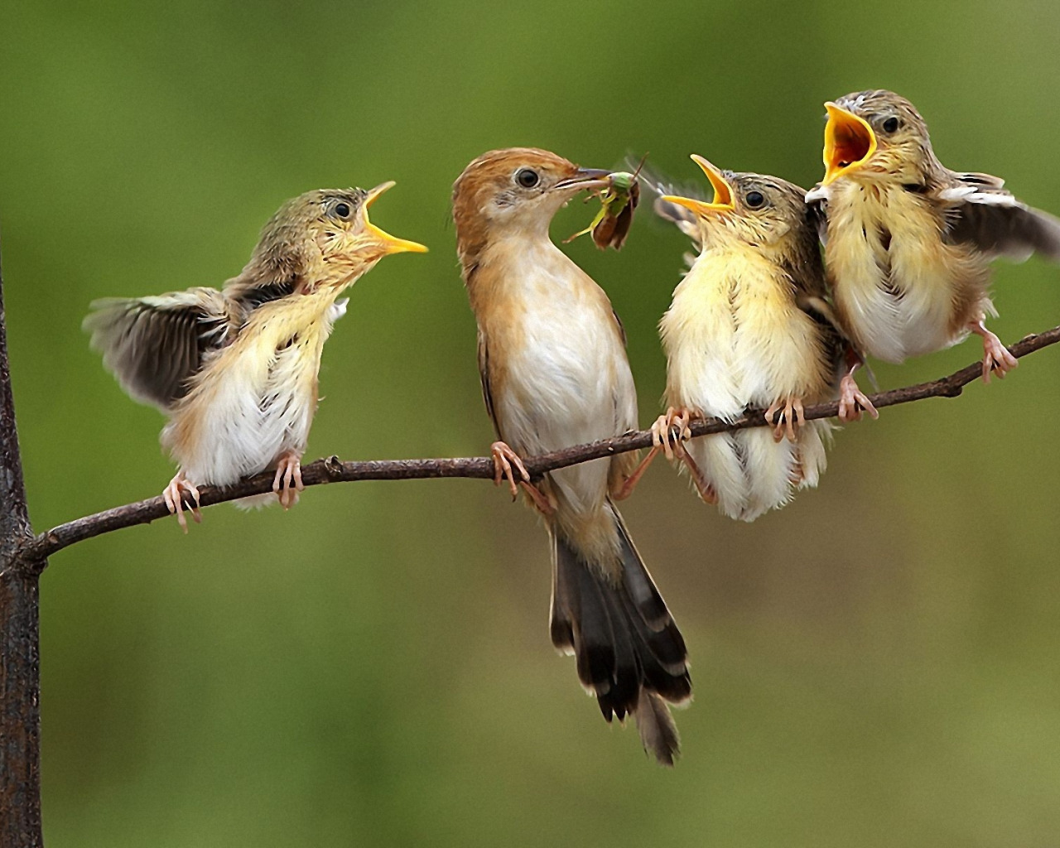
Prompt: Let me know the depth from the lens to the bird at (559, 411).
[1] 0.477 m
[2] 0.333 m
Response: 2

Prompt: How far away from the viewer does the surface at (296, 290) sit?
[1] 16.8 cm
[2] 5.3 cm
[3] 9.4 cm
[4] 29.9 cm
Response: 4

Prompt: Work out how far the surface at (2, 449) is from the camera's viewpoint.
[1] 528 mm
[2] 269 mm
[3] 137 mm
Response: 2

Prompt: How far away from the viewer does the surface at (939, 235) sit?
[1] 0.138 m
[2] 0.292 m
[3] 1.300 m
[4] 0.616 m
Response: 2

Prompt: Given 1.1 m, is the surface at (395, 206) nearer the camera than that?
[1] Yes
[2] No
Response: 1

